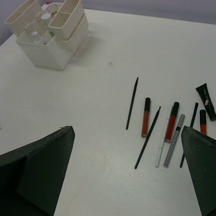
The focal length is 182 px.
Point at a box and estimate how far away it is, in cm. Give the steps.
Pixel: (49, 57)
Endpoints: (24, 52), (82, 4)
Size in pixels = sqrt((82 - 24)^2 + (52 - 4)^2) = 75 px
Physical size ≈ 22.5 cm
Depth = focal length * physical size / size in pixels = 182 * 22.5 / 75 = 54.6 cm
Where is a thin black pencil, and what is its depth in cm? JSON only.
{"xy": [132, 103], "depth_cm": 46.5}
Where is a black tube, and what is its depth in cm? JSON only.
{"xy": [206, 101], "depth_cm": 41.9}
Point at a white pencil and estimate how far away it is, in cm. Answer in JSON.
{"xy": [161, 148], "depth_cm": 38.9}
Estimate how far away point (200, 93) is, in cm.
44.3
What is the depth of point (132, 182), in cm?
36.5
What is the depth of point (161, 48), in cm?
55.7
